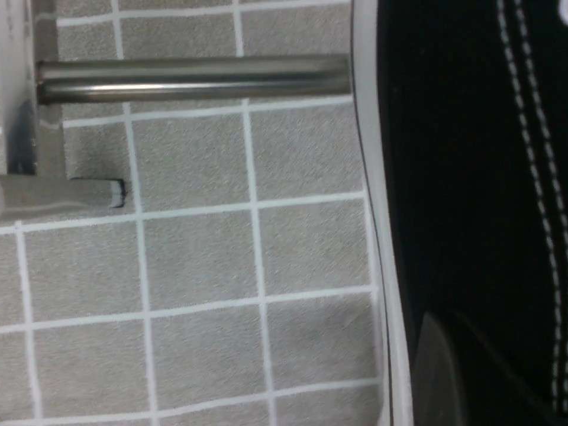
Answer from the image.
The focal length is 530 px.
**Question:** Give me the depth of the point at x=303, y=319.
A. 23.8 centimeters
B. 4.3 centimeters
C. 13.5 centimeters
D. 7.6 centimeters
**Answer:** A

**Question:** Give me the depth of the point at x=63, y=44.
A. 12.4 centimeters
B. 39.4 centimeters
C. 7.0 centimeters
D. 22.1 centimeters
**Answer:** D

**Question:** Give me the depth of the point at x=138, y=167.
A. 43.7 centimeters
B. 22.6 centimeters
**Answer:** B

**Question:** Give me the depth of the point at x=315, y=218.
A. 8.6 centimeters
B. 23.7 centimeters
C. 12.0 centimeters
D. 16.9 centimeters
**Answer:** B

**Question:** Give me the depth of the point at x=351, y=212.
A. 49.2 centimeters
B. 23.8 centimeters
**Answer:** B

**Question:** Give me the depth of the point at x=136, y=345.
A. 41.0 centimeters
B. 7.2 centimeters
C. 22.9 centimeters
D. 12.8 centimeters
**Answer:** C

